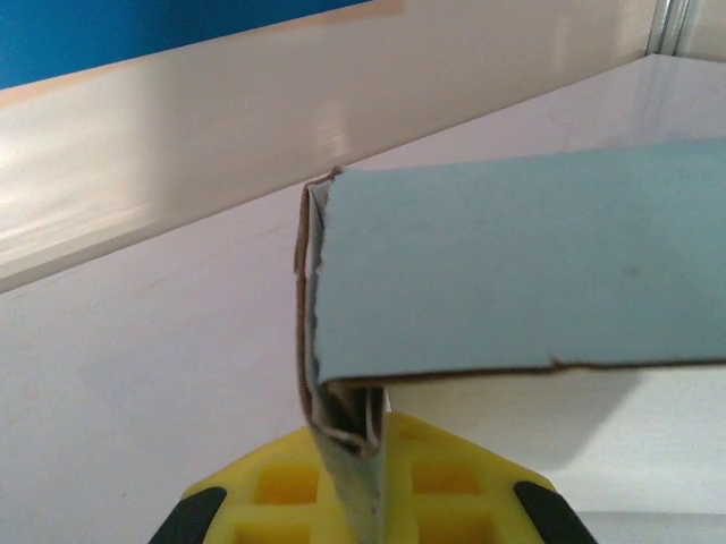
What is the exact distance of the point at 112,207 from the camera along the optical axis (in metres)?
0.38

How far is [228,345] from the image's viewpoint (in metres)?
0.26

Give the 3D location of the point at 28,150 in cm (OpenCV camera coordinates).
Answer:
(-25.2, -9.1, 33.2)

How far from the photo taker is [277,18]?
1.215 feet

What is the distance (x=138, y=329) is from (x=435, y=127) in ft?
1.20

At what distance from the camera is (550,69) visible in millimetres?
537

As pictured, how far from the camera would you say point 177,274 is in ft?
1.07

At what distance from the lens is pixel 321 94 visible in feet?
1.37

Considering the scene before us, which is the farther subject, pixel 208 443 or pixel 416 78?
pixel 416 78

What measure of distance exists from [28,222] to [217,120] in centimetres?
17.1

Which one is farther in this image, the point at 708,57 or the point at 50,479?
the point at 708,57

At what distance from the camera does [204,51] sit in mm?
356

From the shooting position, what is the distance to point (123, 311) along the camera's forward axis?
0.30 meters

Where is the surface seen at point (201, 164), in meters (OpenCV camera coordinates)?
(-0.145, -0.095, 0.397)

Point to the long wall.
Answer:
(512,261)

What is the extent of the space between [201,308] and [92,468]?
11.0 centimetres

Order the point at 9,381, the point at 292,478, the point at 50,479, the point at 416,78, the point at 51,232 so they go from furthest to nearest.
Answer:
1. the point at 416,78
2. the point at 51,232
3. the point at 9,381
4. the point at 50,479
5. the point at 292,478

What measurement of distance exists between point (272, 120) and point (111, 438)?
0.29 meters
